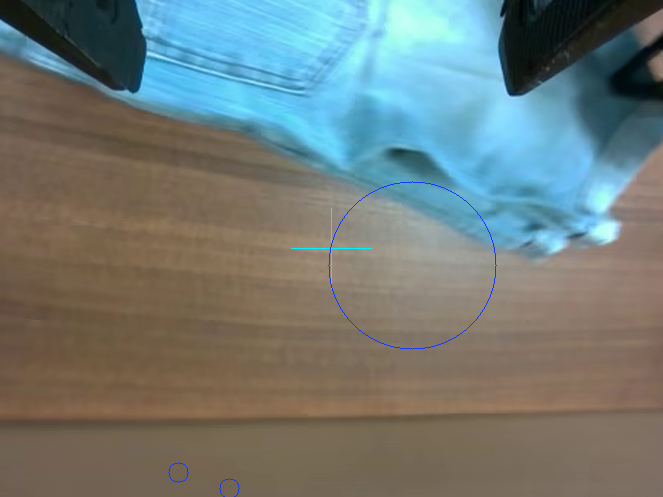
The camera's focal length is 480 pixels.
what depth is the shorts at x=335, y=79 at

14.0 inches.

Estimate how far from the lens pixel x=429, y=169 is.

15.8 inches.

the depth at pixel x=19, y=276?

12.8 inches.

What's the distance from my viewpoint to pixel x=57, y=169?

12.2 inches.

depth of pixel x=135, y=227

13.4 inches.

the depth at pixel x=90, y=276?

13.5 inches.

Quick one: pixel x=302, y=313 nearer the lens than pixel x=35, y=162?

No.

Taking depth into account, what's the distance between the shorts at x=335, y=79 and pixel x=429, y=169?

4.3 inches.

